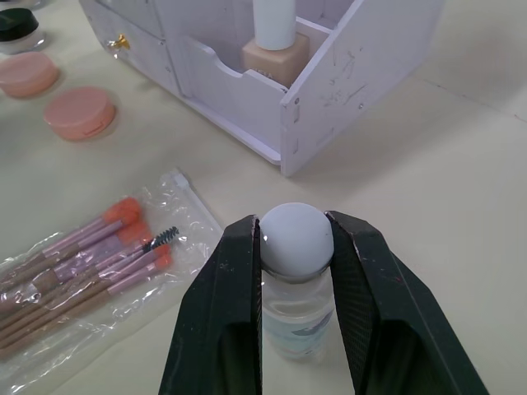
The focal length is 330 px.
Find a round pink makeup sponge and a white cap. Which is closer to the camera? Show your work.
Round pink makeup sponge: pixel (81, 113), depth ≈ 27.1 cm
White cap: pixel (297, 236), depth ≈ 8.5 cm
Depths: 8.5 < 27.1
Closer: white cap
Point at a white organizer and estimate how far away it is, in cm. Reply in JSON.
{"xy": [187, 43], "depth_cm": 23.0}
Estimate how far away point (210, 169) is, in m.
0.244
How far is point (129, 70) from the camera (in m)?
0.326
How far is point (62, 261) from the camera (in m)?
0.207
